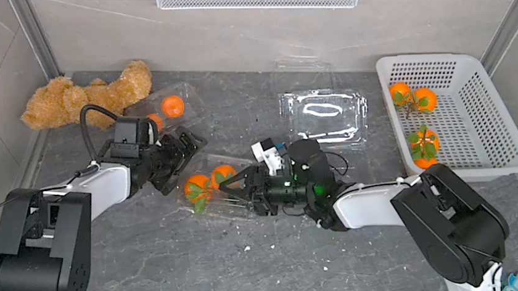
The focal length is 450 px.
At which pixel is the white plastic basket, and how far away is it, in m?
(469, 115), 1.119 m
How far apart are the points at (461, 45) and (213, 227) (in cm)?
81.2
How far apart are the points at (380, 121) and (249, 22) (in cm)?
41.5
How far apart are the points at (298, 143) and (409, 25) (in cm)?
53.4
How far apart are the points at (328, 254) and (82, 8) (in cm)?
81.0
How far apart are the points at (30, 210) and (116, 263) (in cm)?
43.7
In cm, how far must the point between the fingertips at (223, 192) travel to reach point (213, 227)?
9.5
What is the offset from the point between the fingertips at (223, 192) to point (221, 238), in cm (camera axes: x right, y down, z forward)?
-0.7, 10.2, 2.5
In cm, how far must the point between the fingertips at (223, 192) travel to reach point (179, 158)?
11.7
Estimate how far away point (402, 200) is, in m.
0.565
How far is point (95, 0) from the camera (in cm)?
108.7
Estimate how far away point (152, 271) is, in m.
0.892
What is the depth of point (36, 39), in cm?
113.9
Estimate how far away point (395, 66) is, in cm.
113.7
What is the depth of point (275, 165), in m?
0.900
